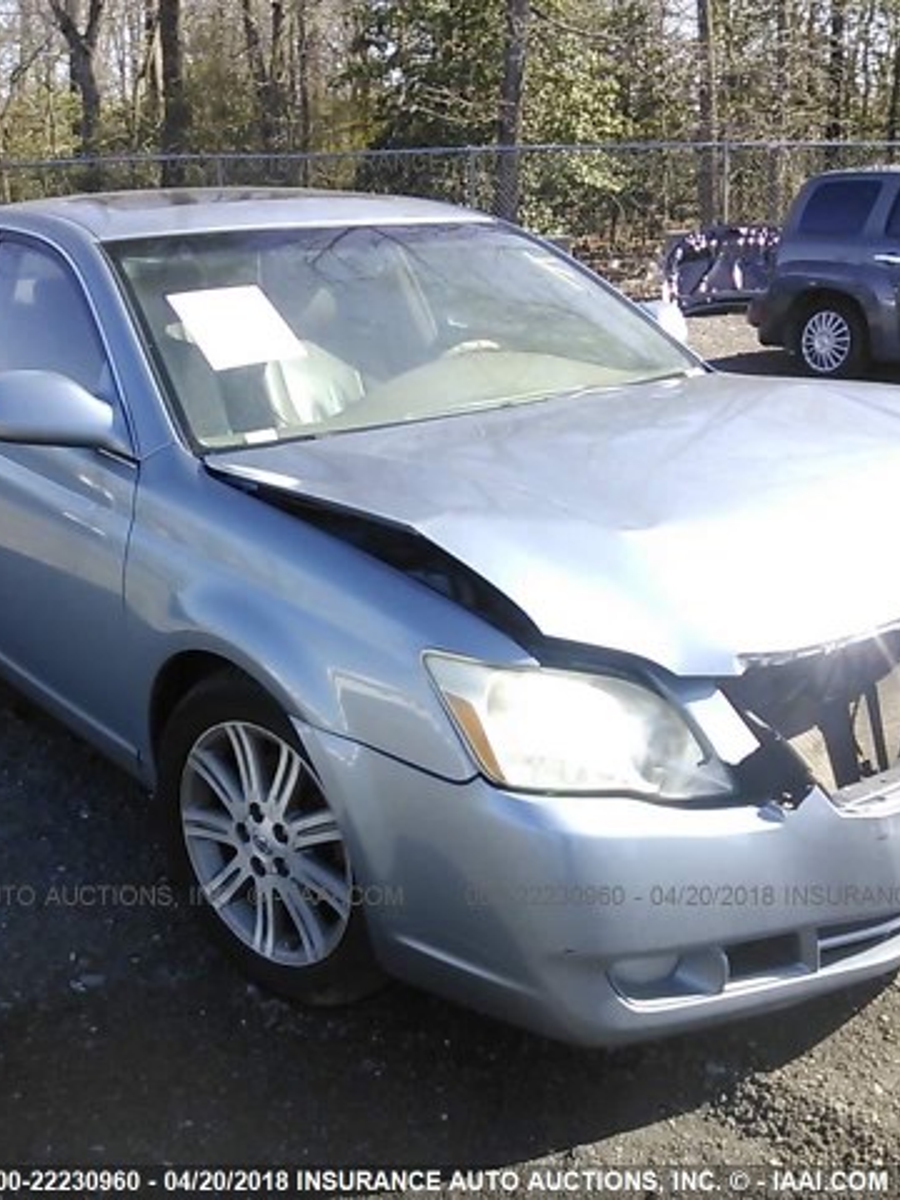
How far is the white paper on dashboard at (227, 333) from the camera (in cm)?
359.2
